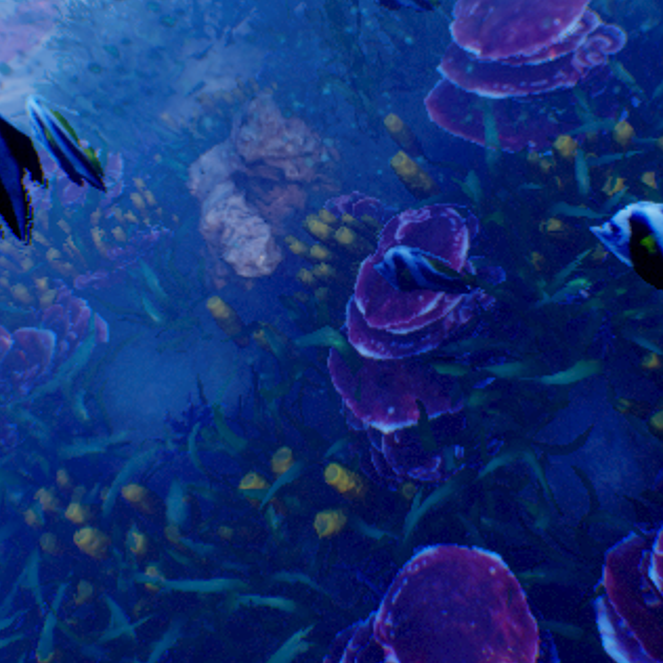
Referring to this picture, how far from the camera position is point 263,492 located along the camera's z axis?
4780 mm

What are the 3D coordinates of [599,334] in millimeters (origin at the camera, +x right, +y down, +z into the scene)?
(1835, -10, 4623)

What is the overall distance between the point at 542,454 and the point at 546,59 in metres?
3.01

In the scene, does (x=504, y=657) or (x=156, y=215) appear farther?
(x=156, y=215)

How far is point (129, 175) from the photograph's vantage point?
332 inches

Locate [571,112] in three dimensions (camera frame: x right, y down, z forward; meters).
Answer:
(1.95, -1.80, 5.21)

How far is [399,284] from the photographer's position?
4461mm

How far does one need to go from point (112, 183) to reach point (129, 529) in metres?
4.39

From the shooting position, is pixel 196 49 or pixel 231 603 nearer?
pixel 231 603

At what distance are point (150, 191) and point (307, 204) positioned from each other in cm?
197

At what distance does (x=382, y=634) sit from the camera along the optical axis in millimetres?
3871

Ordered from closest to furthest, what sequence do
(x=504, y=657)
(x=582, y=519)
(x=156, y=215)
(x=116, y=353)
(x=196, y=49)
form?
(x=504, y=657) < (x=582, y=519) < (x=116, y=353) < (x=156, y=215) < (x=196, y=49)

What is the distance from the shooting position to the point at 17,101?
11.6m

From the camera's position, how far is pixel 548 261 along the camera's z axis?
4.75 m

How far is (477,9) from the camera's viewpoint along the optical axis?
5232mm

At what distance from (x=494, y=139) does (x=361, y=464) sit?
105 inches

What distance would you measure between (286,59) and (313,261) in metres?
4.67

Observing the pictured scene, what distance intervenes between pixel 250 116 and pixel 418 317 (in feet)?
10.0

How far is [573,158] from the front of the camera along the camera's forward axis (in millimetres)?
4740

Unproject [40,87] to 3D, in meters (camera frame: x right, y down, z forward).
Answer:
(-4.92, -4.18, 10.95)

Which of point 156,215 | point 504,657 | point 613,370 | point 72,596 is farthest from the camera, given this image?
point 156,215

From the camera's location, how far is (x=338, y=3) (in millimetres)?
6018
